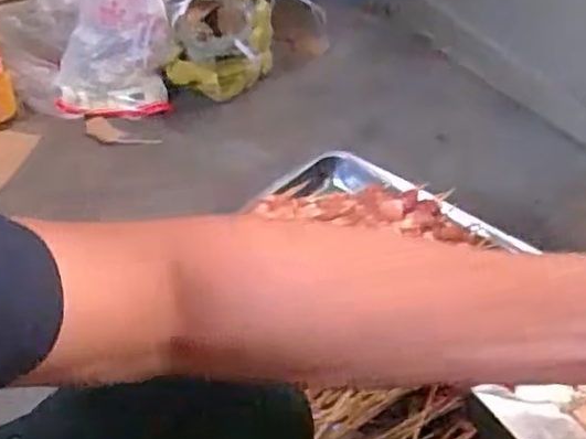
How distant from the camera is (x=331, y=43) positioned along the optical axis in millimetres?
1581

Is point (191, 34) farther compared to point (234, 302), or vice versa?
point (191, 34)

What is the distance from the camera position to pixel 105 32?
4.727ft

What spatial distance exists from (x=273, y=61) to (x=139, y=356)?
1.260 m

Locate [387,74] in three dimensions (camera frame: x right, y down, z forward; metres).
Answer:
(0.200, -0.313, 1.663)

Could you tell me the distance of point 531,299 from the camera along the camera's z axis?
31.9 centimetres

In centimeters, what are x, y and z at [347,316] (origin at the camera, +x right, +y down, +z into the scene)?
(2.3, 4.3, 32.3)

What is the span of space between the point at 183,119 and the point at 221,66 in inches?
5.46

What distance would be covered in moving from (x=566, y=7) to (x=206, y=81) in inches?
30.29

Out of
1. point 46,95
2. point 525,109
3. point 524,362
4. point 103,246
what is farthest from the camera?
point 525,109

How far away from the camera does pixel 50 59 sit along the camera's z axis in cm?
147.4

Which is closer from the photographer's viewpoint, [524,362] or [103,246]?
[103,246]

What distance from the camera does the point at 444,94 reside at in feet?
5.473

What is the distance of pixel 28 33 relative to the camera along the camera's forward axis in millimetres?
1464

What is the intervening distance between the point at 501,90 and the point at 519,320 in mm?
1493

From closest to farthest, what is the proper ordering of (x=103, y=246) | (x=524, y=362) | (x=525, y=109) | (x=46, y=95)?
(x=103, y=246) < (x=524, y=362) < (x=46, y=95) < (x=525, y=109)

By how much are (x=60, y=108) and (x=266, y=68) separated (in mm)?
424

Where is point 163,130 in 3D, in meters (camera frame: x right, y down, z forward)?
(-0.271, -0.183, 1.506)

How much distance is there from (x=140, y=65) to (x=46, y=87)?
21.2 cm

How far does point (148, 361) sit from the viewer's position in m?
0.312

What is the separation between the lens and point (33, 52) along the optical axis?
58.04 inches

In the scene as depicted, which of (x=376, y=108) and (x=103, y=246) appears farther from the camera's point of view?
(x=376, y=108)

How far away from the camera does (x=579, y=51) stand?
5.385ft
